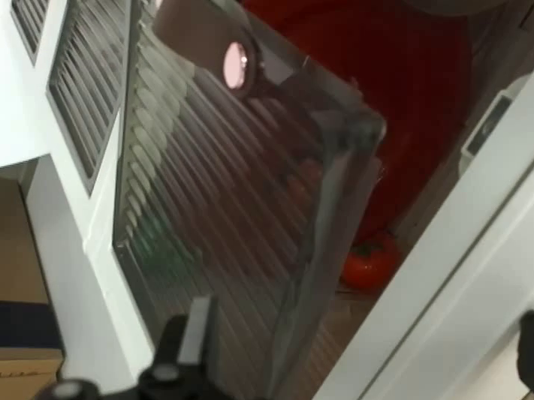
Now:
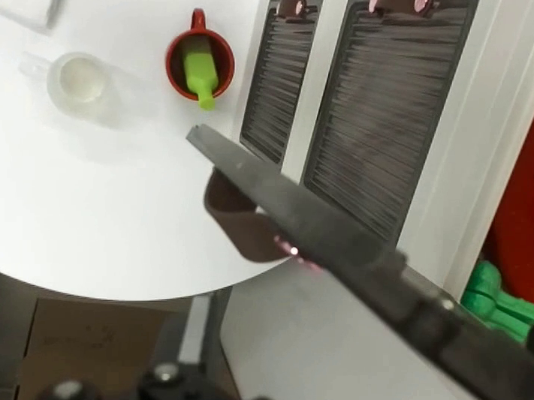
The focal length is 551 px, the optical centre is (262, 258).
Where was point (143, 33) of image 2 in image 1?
out of view
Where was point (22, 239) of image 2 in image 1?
out of view
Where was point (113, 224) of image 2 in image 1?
out of view
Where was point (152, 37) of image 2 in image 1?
out of view
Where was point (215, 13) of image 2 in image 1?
out of view
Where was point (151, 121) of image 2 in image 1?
out of view
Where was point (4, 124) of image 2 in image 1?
out of view
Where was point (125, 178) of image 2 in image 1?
out of view
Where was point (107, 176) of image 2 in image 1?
out of view
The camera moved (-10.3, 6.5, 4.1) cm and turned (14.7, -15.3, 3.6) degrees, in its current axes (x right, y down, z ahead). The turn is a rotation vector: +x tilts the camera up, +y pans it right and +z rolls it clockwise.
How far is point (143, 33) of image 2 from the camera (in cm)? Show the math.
Match in image 1: out of view, so can't triangulate
Estimated depth ≈ 78.3 cm
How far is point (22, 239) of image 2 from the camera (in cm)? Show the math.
Match in image 1: out of view, so can't triangulate
Estimated depth ≈ 85.3 cm
